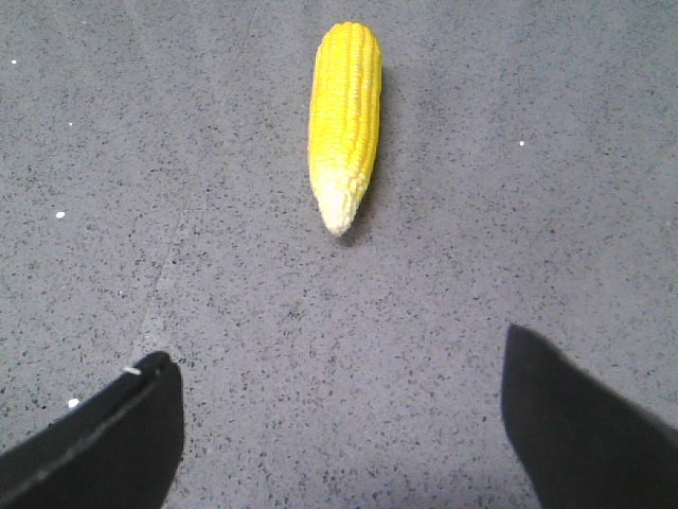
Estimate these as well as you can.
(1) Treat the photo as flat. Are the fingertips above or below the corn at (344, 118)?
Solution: below
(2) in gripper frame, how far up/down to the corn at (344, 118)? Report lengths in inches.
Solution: up: 1.1
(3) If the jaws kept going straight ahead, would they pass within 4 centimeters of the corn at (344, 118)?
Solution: yes
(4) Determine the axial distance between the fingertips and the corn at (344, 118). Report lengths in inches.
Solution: 9.5
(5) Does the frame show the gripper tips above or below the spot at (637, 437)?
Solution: above
